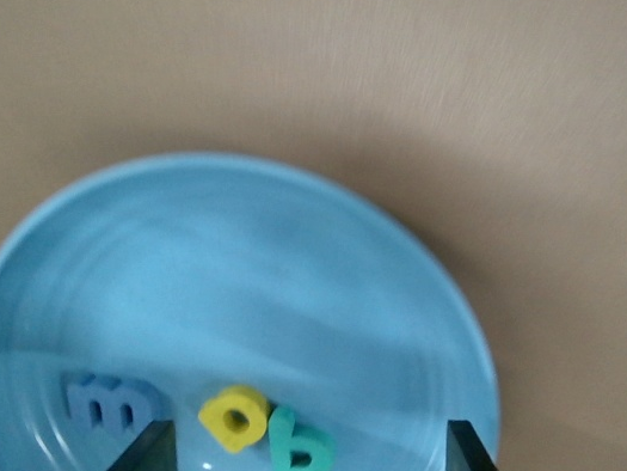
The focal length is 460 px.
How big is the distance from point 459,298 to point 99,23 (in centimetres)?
15.6

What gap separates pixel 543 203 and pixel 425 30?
0.07m

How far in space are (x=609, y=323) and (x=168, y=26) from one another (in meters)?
0.19

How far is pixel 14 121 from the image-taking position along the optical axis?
0.18m

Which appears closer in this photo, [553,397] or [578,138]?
[578,138]

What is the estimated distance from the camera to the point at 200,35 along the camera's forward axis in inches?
6.45

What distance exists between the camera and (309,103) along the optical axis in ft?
0.54

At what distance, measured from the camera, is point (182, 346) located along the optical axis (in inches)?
7.32

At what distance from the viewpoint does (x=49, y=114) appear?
0.583 feet

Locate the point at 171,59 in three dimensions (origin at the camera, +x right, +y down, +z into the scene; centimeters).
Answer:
(-4.9, -6.1, 16.7)

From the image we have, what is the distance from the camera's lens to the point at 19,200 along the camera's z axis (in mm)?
188

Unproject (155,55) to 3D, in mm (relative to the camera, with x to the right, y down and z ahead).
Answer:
(-55, -63, 168)

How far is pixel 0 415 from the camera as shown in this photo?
0.606 feet

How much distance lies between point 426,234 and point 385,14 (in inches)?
3.00

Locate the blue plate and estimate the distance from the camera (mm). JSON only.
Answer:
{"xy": [256, 250], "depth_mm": 171}

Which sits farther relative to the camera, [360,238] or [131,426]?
[131,426]

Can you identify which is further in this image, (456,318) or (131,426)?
(131,426)

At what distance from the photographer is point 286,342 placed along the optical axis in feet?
0.59
